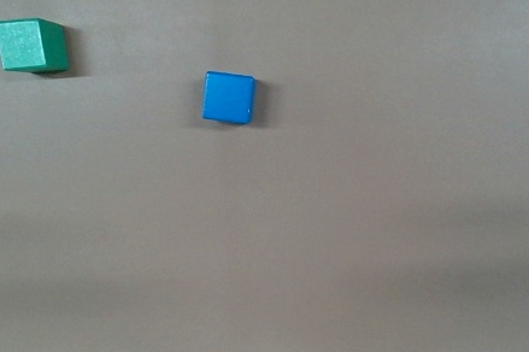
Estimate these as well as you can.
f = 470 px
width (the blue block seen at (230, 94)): 5 centimetres
